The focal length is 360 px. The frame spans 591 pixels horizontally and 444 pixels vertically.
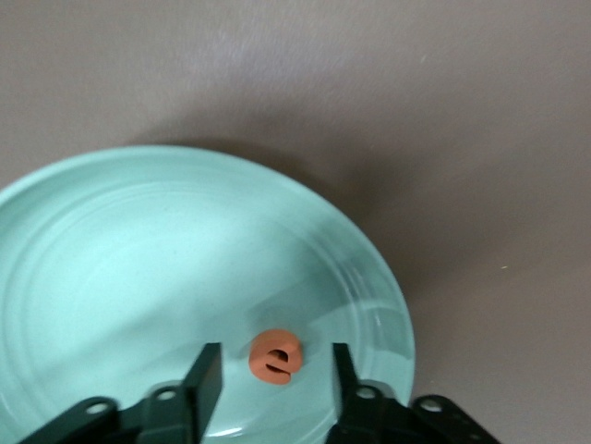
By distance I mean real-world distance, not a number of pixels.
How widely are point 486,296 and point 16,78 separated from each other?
0.22 metres

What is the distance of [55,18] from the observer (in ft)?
0.42

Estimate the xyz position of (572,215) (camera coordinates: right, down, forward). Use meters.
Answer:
(0.126, -0.005, 0.162)

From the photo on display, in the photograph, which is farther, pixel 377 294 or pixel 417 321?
pixel 417 321

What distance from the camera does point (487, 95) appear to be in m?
0.14

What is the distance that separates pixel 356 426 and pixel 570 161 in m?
0.14

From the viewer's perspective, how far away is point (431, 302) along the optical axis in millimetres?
172

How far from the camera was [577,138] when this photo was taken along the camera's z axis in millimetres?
152

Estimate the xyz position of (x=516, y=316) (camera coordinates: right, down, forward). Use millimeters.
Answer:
(109, 45, 177)

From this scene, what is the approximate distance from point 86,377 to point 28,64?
134 mm

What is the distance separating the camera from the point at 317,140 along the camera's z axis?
0.15 m

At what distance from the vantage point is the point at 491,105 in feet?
0.48

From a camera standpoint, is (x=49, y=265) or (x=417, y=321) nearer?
(x=49, y=265)

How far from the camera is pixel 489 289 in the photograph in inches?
6.75

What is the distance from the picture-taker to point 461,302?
0.566 feet

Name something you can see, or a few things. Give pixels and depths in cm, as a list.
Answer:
- green plate (138, 259): 14.6 cm

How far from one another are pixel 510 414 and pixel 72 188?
24.0 centimetres

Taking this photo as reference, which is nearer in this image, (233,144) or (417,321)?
(233,144)
